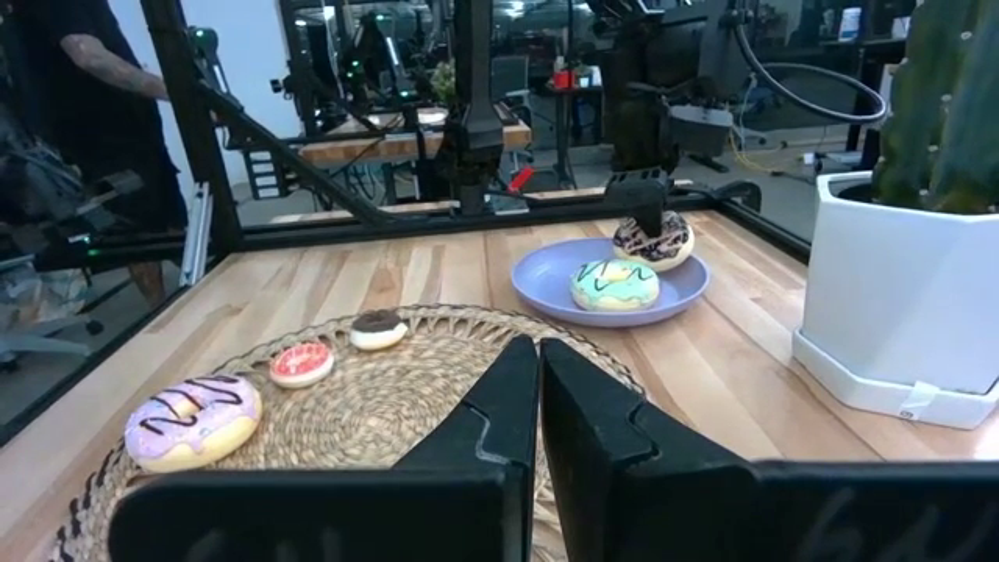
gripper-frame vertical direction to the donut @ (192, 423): Down.
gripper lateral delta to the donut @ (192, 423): Left by 21 cm.
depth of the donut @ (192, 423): 32 cm.
